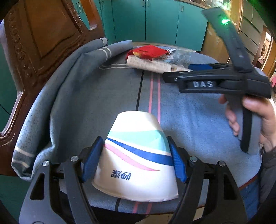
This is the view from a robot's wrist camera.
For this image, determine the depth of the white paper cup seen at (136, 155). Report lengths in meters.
I'd estimate 0.085 meters.
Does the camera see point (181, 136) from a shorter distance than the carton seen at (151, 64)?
yes
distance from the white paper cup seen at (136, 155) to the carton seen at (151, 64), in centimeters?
I'd say 16.8 centimeters.
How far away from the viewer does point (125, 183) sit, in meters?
The camera is 0.071 meters from point (125, 183).
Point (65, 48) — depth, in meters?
The camera is 0.133 meters from point (65, 48).
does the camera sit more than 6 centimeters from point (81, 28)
yes
